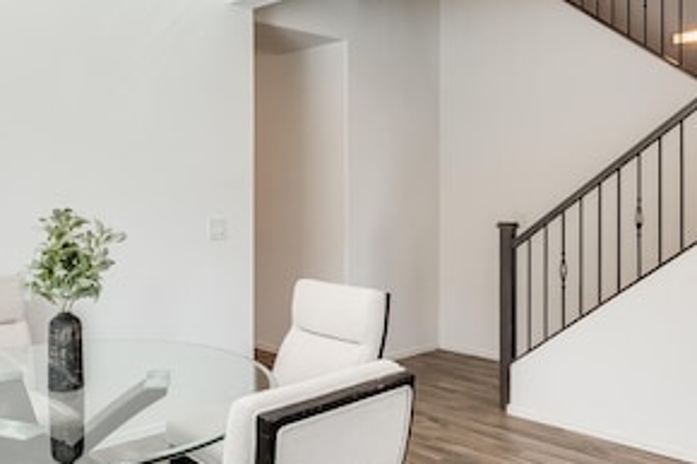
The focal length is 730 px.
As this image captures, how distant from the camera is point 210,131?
13.4ft

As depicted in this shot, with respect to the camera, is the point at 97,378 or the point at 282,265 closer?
the point at 97,378

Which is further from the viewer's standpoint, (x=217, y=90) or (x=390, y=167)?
(x=390, y=167)

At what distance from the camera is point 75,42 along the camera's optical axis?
3.44 m

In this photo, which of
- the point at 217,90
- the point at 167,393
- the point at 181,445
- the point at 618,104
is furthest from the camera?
the point at 618,104

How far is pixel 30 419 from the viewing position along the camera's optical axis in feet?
6.45

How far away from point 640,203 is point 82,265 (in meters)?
3.66

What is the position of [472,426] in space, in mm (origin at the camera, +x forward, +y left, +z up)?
(4199, -661, -1063)

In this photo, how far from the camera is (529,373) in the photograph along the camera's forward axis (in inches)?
171

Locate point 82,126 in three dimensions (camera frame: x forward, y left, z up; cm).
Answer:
(349, 133, 53)

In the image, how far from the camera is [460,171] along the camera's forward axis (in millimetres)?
5906

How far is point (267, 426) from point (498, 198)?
15.1 ft

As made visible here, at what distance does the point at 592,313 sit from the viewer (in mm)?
4098

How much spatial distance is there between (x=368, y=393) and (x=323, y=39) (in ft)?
13.4

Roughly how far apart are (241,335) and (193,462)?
1.77 meters

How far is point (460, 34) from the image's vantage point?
5.82 m

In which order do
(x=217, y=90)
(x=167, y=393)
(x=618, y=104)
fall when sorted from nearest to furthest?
(x=167, y=393) → (x=217, y=90) → (x=618, y=104)

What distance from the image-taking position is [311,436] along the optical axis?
4.46 feet

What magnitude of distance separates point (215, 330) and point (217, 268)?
14.0 inches

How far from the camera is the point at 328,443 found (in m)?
1.40

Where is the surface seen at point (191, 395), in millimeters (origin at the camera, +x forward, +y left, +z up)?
(2244, 493, -498)

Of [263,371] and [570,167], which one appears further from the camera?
[570,167]

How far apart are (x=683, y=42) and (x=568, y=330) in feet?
8.29
